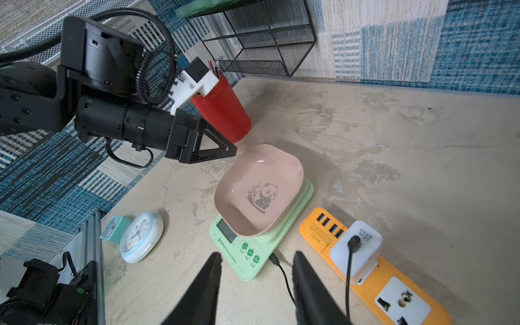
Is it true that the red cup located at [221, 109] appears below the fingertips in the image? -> No.
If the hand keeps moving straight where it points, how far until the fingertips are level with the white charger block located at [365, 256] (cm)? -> The white charger block located at [365, 256]: 5.8 cm.
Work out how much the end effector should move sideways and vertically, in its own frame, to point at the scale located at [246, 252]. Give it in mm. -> The gripper should go 19 mm left and 173 mm down.
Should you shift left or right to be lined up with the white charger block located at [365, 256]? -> Right, I think.
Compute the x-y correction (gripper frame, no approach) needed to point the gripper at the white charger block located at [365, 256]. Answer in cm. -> Shift 10.4 cm right and 6.8 cm down.
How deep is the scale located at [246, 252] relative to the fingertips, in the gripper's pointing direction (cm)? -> 14.5 cm along the approach axis.
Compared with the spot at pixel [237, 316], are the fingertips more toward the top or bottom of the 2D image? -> The fingertips are closer to the top edge than the spot at pixel [237, 316].
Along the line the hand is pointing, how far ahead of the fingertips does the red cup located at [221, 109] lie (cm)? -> The red cup located at [221, 109]: 39.6 cm.
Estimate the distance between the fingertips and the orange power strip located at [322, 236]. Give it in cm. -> 18.7 cm away.
